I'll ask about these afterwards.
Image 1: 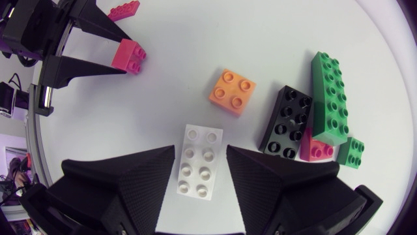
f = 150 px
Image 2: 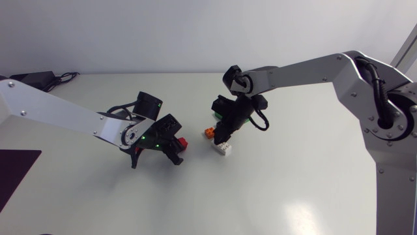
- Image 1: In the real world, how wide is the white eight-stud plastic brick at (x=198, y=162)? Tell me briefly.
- Around 3.7 cm, I'd say.
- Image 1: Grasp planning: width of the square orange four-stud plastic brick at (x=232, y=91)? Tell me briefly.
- It's about 3.1 cm across.
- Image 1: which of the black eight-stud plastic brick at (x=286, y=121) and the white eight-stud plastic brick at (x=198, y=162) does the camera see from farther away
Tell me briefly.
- the white eight-stud plastic brick
